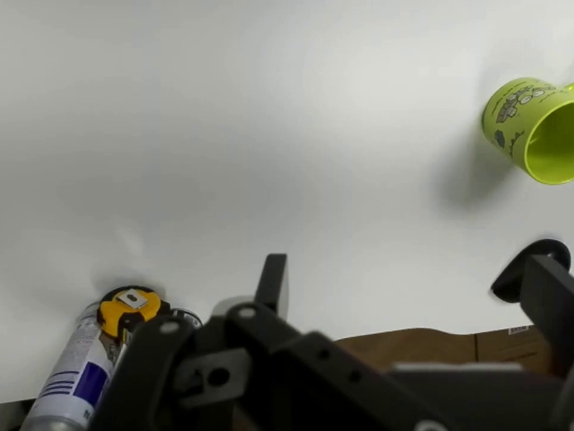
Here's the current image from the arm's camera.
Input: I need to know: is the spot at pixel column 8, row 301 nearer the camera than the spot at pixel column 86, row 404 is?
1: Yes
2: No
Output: 2: No
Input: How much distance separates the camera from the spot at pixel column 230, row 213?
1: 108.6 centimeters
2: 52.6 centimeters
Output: 2: 52.6 centimeters
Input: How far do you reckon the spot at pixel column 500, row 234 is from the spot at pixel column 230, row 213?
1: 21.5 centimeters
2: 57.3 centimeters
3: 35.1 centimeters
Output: 3: 35.1 centimeters
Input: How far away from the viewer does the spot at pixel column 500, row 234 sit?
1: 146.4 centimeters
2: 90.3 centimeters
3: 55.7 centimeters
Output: 3: 55.7 centimeters
